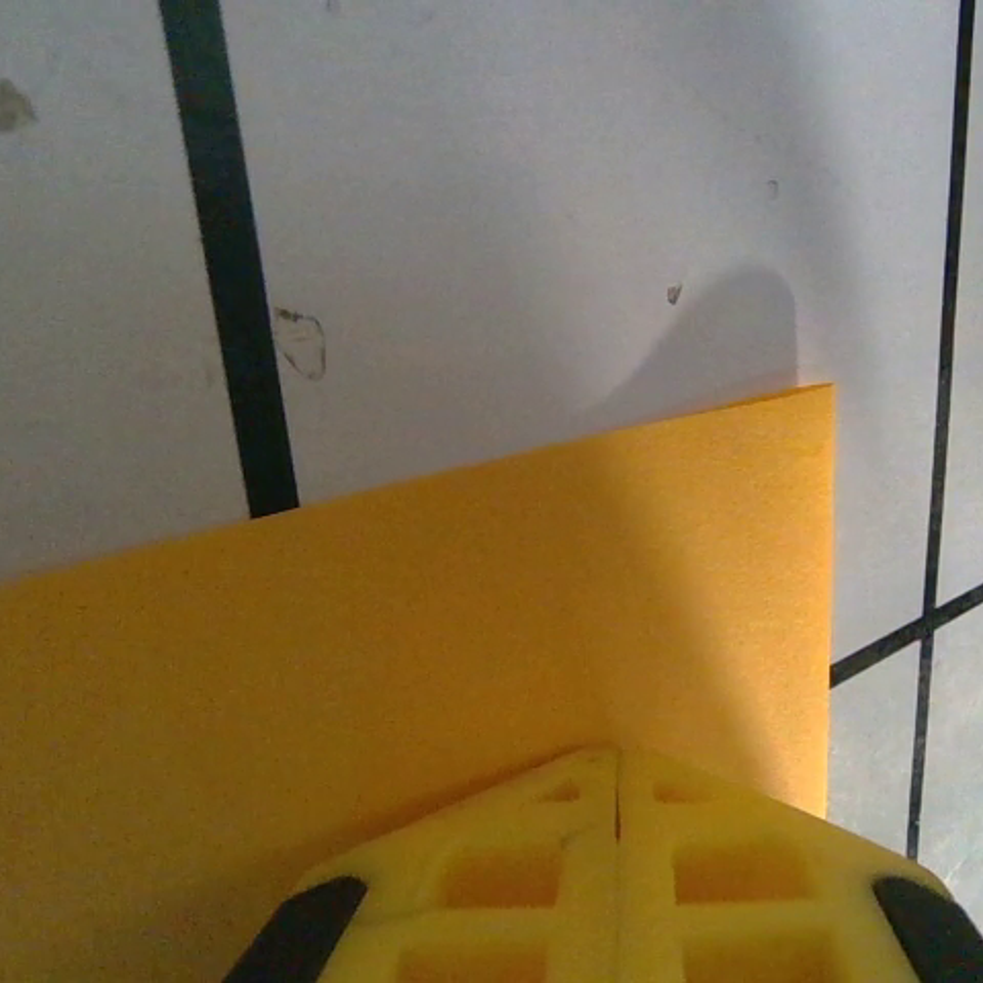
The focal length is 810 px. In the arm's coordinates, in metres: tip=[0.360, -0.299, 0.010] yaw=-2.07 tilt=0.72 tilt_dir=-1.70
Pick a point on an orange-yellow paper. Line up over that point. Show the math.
Orange-yellow paper: pixel (185, 717)
Spot straight below the gripper: (603, 789)
Error right in the picture ≈ -0.042 m
Error up in the picture ≈ 0.024 m
Picture right, in the arm's axes = (cos(yaw), sin(yaw)) = (cos(-2.07), sin(-2.07)) = (-0.479, -0.878)
Picture up, in the arm's axes = (-sin(yaw), cos(yaw)) = (0.878, -0.479)
Move = error right * picture right + error up * picture up = -0.042 * (-0.479, -0.878) + 0.024 * (0.878, -0.479) = (0.041, 0.025) m
Goal = tip + move = (0.360, -0.299) + (0.041, 0.025) = (0.401, -0.274) m
Length of the move = sqrt(0.041^2 + 0.025^2) = 0.048 m
Lined up already (within 0.02 m)? 0.048 >= 0.02, so no
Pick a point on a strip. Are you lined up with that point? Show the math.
Strip: pixel (195, 31)
Spot straight below the gripper: (603, 789)
Error right in the picture ≈ -0.037 m
Error up in the picture ≈ 0.073 m
Picture right, in the arm's axes = (cos(yaw), sin(yaw)) = (cos(-2.07), sin(-2.07)) = (-0.479, -0.878)
Picture up, in the arm's axes = (-sin(yaw), cos(yaw)) = (0.878, -0.479)
Move = error right * picture right + error up * picture up = -0.037 * (-0.479, -0.878) + 0.073 * (0.878, -0.479) = (0.082, -0.002) m
Goal = tip + move = (0.360, -0.299) + (0.082, -0.002) = (0.442, -0.301) m
Length of the move = sqrt(0.082^2 + (-0.002)^2) = 0.082 m
Lined up (within 0.02 m)? 0.082 >= 0.02, so no
